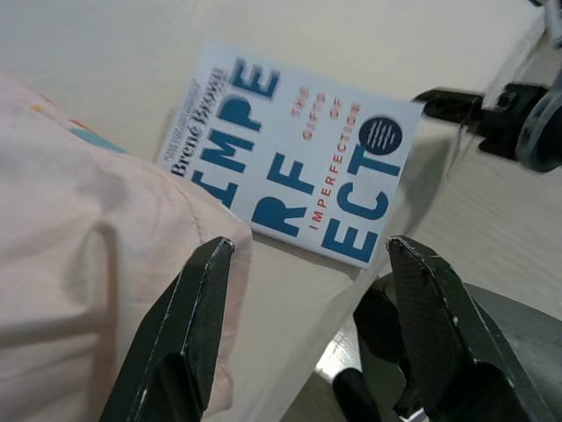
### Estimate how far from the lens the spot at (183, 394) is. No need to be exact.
Roughly 7 cm

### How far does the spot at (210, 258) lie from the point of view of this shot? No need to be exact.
Roughly 9 cm

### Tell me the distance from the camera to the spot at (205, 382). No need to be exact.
Roughly 8 cm

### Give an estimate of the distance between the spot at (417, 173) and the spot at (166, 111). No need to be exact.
Roughly 25 cm

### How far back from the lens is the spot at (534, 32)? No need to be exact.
Roughly 61 cm

